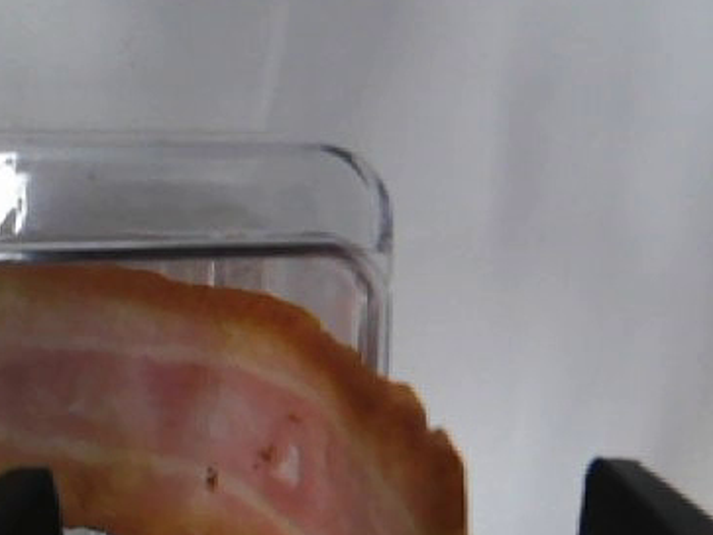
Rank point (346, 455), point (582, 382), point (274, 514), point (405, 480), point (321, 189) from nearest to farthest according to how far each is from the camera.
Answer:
point (405, 480) < point (346, 455) < point (274, 514) < point (321, 189) < point (582, 382)

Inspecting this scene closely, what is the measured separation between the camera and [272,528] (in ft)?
0.491

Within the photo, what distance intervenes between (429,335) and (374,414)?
0.227 ft

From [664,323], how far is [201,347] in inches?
3.63

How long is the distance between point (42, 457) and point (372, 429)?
71 millimetres

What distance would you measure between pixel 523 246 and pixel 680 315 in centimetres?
3.6

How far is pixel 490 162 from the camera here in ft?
0.578

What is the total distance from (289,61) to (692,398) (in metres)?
0.104

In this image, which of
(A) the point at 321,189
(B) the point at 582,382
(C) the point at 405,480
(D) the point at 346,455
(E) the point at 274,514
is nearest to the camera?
(C) the point at 405,480

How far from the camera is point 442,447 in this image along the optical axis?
0.099 meters

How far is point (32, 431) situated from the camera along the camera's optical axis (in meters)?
0.157

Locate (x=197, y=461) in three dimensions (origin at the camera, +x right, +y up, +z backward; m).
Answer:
(-0.026, -0.032, -0.157)

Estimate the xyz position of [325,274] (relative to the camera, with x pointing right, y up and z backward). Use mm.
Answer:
(-6, -1, -174)

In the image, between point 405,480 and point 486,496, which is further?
point 486,496

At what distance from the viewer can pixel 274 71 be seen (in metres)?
0.164

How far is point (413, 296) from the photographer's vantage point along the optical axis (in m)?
0.178

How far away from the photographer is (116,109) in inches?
6.26

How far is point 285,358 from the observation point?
0.145 meters

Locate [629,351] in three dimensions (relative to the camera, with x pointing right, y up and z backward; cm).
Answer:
(5.3, -1.6, -19.1)

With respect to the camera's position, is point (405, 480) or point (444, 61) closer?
point (405, 480)

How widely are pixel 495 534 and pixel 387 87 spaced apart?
0.090m

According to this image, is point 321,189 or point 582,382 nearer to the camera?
point 321,189

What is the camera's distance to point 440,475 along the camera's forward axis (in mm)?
98
